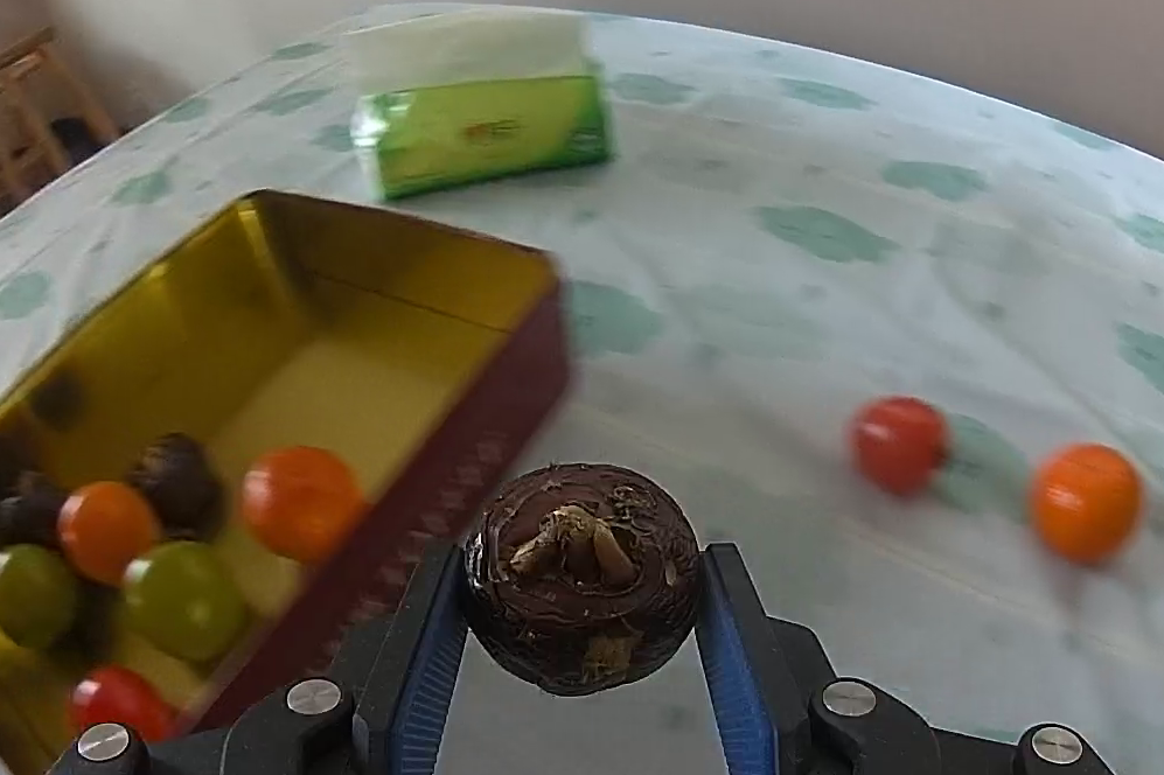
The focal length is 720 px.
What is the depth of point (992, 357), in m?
0.263
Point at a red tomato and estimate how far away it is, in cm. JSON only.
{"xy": [901, 439], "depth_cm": 21.1}
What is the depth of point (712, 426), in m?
0.251
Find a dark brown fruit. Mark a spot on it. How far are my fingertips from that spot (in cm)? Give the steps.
Where the fingertips would meet: at (582, 572), depth ≈ 12.9 cm
Dark brown fruit: at (584, 554), depth ≈ 10.7 cm
Ahead = object depth - fingertip depth = 10.7 - 12.9 = -2.2 cm
Right of the fingertips ≈ 0.0 cm
Down from the fingertips ≈ -0.9 cm
Total distance = √(ahead² + right² + down²) = √((-2.2)² + 0.0² + (-0.9)²) = 2.4 cm
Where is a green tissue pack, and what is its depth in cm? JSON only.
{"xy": [467, 97], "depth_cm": 35.3}
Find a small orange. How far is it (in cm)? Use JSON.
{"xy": [1084, 497], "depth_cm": 18.2}
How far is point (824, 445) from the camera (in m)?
0.240
